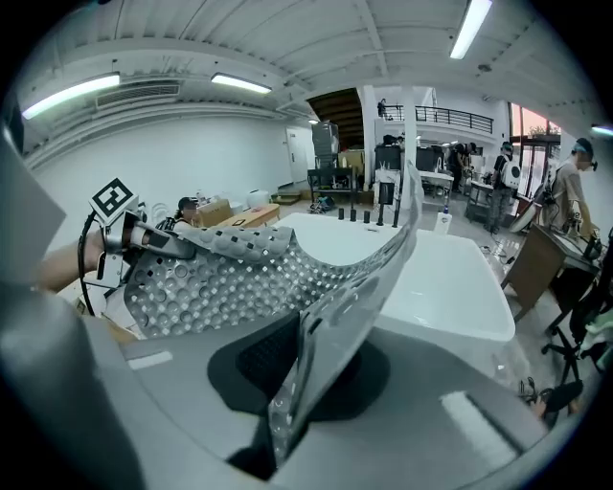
> In the actual world, the spot at column 274, row 184 is how far from the spot at column 210, row 159 in m? A rough figure will do.
2.0
> Camera distance of the spot at column 215, row 221 in m? A rough figure will do.
2.2
> From the camera, how far is the spot at column 274, row 214 in m? A rough figure will do.
2.0
> depth from camera for the spot at column 386, row 147
Use m. A rough figure will do.
2.4
> For this image, determine the depth of the spot at column 332, row 190. Use m. A rough figure will do.
2.9
> Which sits further from the lens, the spot at column 274, row 184 or the spot at column 240, row 142?
spot at column 274, row 184
> From the camera, how far is the spot at column 210, row 159 in m? A rough figure will do.
2.4
> Please compute the straight-line distance between the spot at column 240, row 142 and the spot at column 274, row 214. Use m. A rough figure will do.
2.5
